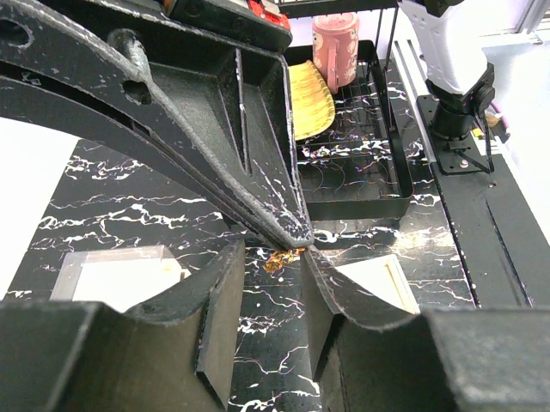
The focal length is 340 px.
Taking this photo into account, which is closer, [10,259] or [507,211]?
[507,211]

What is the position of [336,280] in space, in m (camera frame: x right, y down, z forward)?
(0.018, 0.021, 0.100)

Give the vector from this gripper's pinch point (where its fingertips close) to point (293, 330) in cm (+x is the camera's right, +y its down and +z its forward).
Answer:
(2.5, 14.4, 29.8)

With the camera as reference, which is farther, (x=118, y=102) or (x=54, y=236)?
(x=54, y=236)

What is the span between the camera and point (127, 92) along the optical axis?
0.333 ft

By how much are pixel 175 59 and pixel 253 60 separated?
1.24 inches

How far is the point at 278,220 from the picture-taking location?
0.400 feet

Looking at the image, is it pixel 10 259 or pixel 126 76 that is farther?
pixel 10 259

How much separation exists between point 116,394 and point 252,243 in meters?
0.49

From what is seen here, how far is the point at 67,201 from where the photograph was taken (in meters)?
0.63

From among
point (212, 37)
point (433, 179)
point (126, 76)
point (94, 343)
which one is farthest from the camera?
point (433, 179)

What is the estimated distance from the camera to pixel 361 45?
694 millimetres

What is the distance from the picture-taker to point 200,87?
0.12m

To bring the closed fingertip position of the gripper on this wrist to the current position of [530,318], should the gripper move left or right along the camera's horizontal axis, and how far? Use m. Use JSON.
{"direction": "right", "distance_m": 0.028}

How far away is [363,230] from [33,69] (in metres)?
0.48

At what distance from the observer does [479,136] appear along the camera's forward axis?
1.913ft

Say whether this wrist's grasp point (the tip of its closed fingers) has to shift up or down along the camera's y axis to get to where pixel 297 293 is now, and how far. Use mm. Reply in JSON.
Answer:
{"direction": "down", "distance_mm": 101}

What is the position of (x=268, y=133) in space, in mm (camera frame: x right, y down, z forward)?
(-3, -31, 137)

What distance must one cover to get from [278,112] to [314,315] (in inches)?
3.23

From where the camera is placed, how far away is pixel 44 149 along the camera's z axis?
26.64 inches

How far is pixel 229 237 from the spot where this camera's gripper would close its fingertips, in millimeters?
400

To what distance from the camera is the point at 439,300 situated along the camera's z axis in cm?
44.6

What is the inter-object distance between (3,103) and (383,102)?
2.012ft

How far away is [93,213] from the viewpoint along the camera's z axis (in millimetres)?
605

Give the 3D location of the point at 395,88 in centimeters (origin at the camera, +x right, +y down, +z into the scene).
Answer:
(25.0, -25.2, 69.6)

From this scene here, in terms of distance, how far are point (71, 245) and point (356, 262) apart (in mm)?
474

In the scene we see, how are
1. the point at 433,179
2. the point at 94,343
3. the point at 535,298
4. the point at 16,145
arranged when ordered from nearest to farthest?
the point at 94,343 → the point at 535,298 → the point at 433,179 → the point at 16,145
